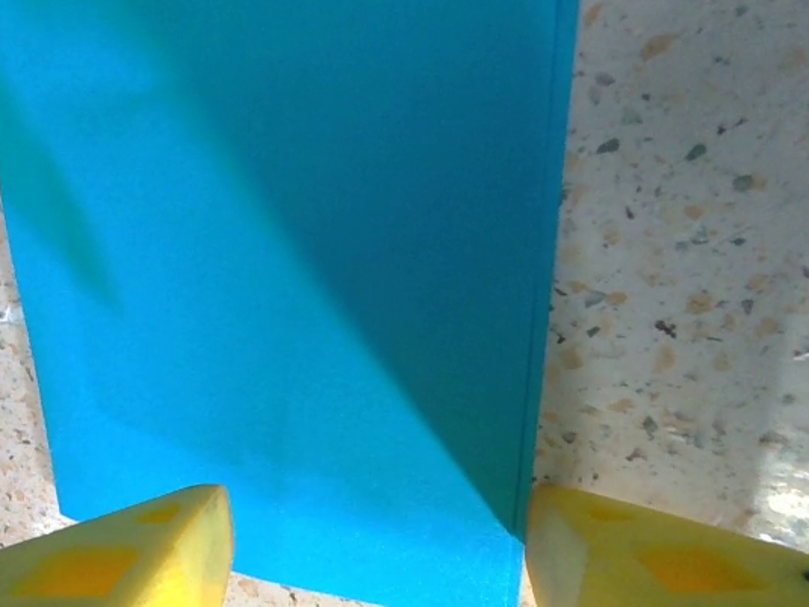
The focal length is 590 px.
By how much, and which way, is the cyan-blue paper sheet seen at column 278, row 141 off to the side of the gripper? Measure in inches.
Roughly 0.6 inches left.
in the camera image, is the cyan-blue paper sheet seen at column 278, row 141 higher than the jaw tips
Yes.
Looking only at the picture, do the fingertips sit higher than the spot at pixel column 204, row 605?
Yes.
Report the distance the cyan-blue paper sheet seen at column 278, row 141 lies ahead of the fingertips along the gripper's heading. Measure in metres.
Still 0.022 metres.
